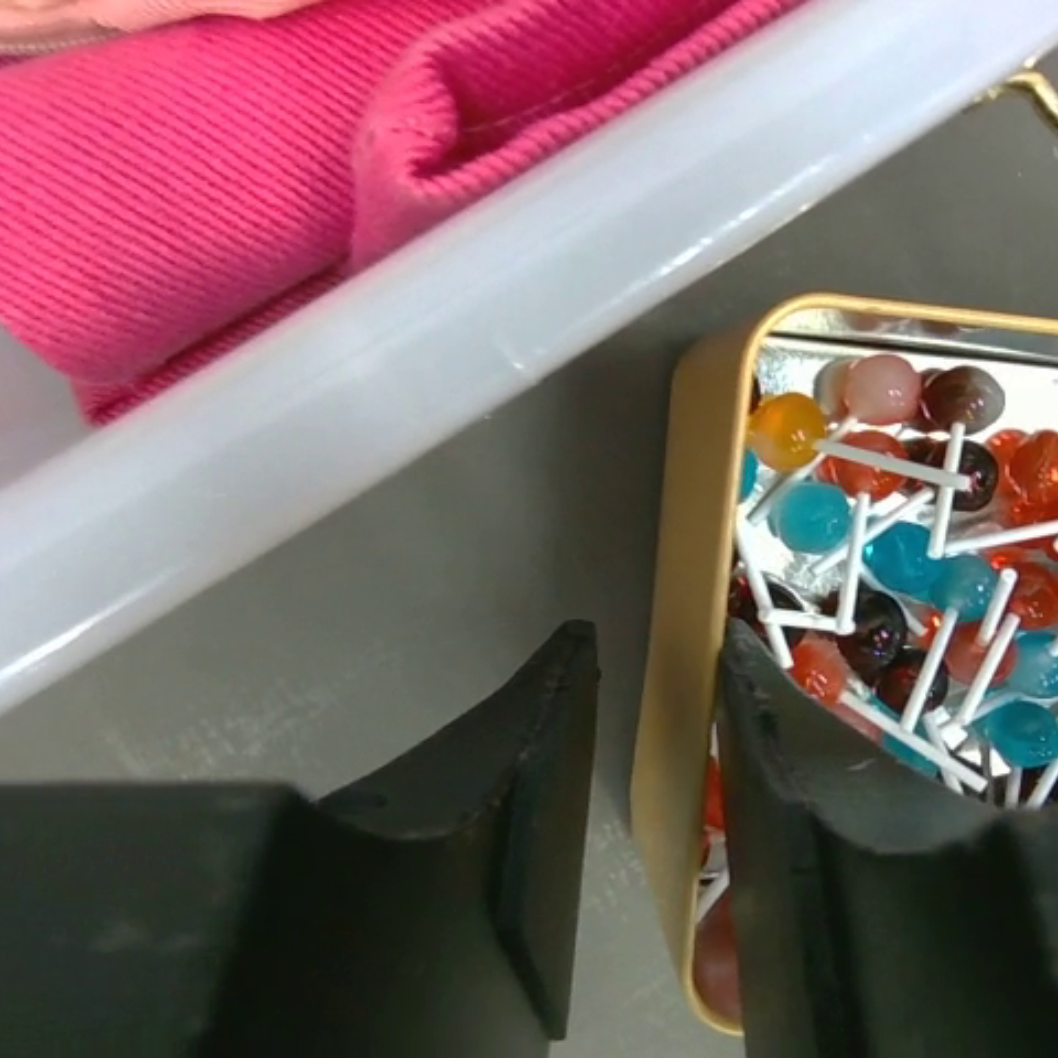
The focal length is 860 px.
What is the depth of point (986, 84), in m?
0.075
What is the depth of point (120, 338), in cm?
9.4
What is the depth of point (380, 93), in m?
0.076
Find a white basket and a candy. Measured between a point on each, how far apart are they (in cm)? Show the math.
White basket: pixel (69, 534), depth ~ 6.5 cm
Candy: pixel (790, 424), depth ~ 16.3 cm
Gap across the image ~ 7.4 cm
Depth gap = 16.3 - 6.5 = 9.8 cm
Distance = sqrt(gap across the image**2 + depth gap**2) = sqrt(7.4**2 + 9.8**2) = 12.3 cm
